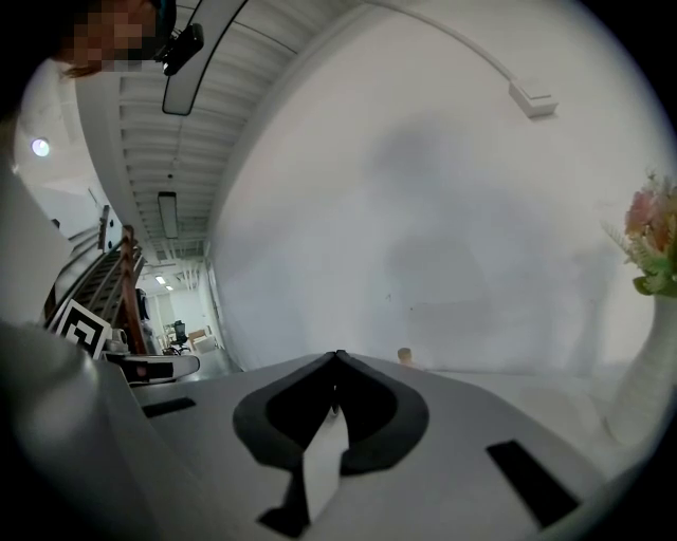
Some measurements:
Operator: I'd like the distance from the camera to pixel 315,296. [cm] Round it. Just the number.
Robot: 60
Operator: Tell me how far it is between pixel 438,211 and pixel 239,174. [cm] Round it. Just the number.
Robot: 138
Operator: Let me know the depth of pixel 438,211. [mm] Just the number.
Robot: 310
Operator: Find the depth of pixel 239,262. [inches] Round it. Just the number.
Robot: 45
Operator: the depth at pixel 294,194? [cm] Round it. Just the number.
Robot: 61
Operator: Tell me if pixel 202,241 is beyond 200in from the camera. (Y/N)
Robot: N
